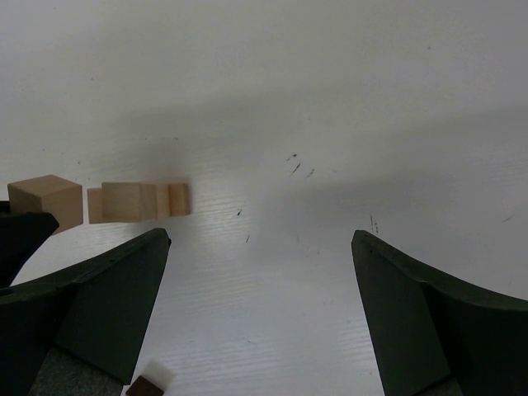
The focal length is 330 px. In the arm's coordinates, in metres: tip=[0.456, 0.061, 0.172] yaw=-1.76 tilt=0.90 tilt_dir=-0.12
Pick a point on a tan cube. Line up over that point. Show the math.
Tan cube: pixel (52, 194)
Going straight down, the gripper lands at: (279, 220)
Offset right in the picture: about -0.136 m
Offset up in the picture: about 0.021 m
Picture right, in the arm's axes = (cos(yaw), sin(yaw)) = (cos(-1.76), sin(-1.76)) = (-0.188, -0.982)
Picture up, in the arm's axes = (-sin(yaw), cos(yaw)) = (0.982, -0.188)
Move = offset right * picture right + offset up * picture up = -0.136 * (-0.188, -0.982) + 0.021 * (0.982, -0.188) = (0.046, 0.130) m
Goal = tip + move = (0.456, 0.061) + (0.046, 0.130) = (0.502, 0.191) m
Length of the move = sqrt(0.046^2 + 0.130^2) = 0.138 m
Already lined up (within 0.02 m)? 0.138 >= 0.02, so no
